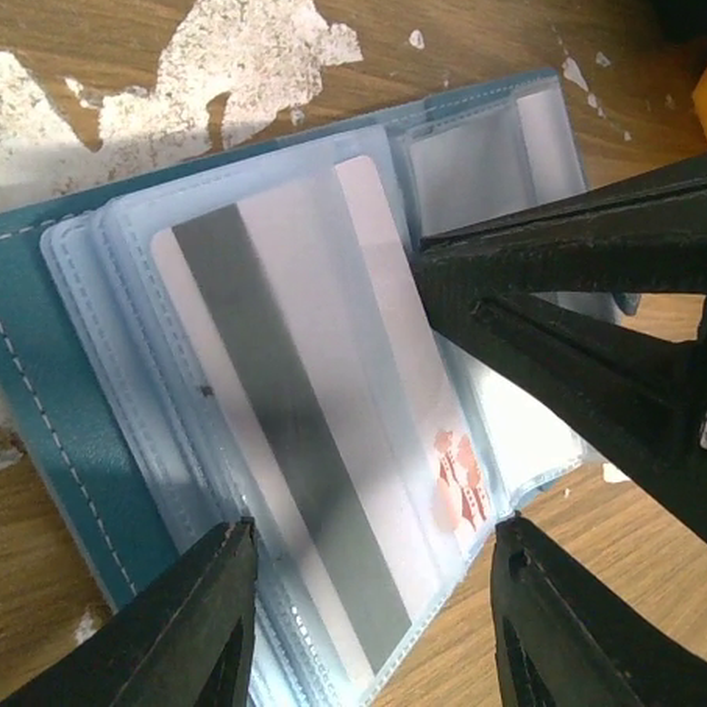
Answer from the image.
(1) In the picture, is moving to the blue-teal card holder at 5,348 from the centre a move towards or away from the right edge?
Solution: away from
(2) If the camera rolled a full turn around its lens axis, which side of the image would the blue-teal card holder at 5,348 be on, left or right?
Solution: left
